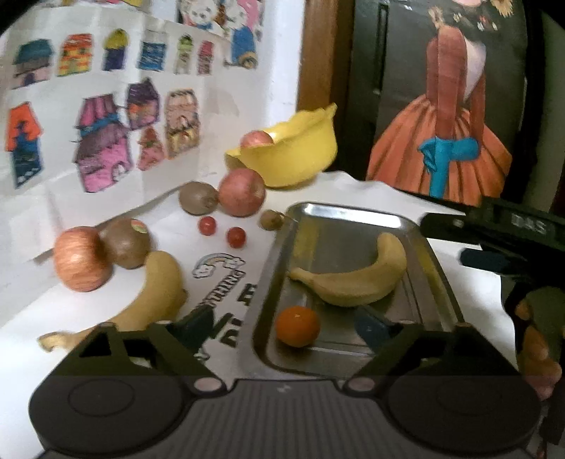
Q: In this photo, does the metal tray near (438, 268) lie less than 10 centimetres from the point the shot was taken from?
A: No.
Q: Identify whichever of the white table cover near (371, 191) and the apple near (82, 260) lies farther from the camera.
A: The white table cover.
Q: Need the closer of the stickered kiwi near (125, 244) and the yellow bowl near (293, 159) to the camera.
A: The stickered kiwi.
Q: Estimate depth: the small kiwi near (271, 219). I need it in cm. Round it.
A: Roughly 34 centimetres.
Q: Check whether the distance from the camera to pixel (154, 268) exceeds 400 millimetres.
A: No.
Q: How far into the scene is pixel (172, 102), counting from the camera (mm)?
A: Roughly 311 millimetres.
